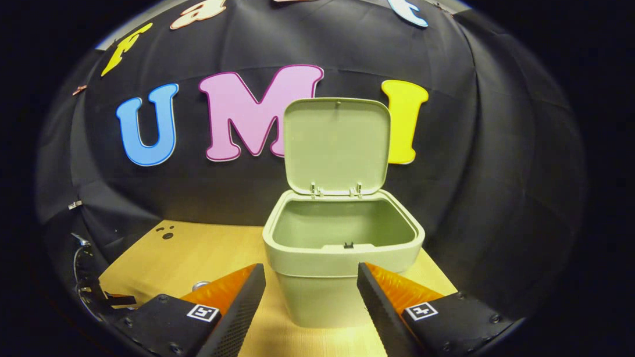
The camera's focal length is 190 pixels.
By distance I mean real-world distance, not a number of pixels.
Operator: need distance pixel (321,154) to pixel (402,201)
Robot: 45.6 cm
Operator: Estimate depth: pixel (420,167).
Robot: 57.8 cm
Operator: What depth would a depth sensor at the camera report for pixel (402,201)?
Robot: 63.9 cm
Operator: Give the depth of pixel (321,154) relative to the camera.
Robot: 33.9 cm
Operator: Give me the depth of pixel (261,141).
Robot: 50.5 cm
